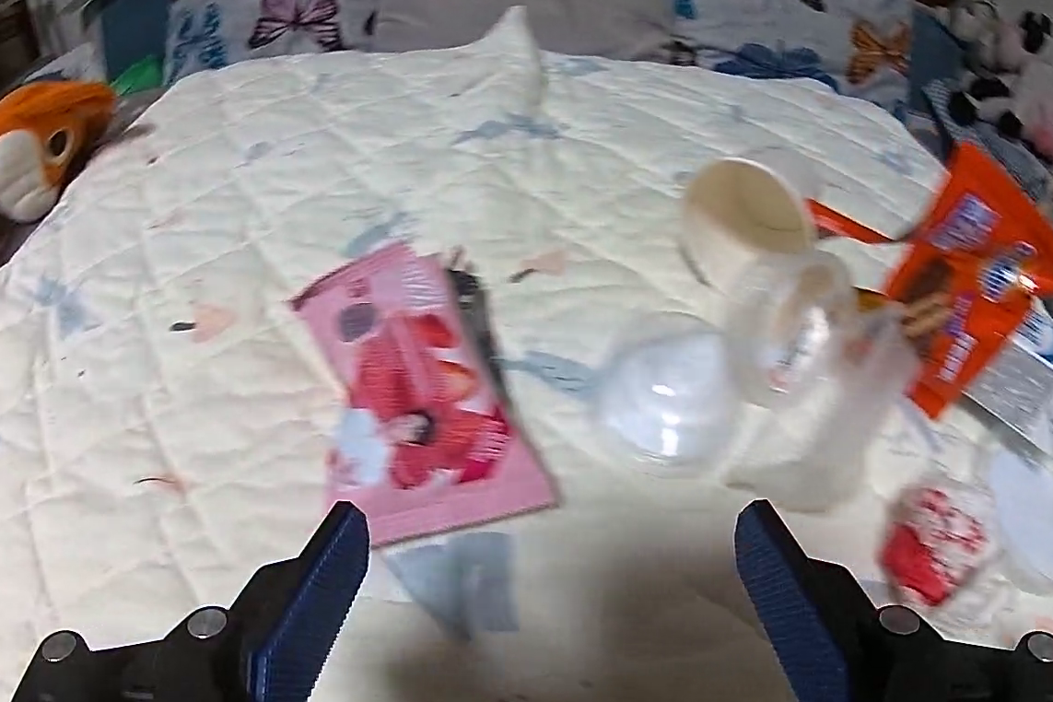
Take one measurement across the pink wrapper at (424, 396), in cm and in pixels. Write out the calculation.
Actual span ~ 6.0 cm
Endpoints: (333, 443), (483, 367)
Apparent span = sqrt((483 - 333)**2 + (443 - 367)**2) = 168 px
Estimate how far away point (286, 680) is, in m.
0.07
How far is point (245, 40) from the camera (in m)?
0.88
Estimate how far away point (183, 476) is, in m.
0.20
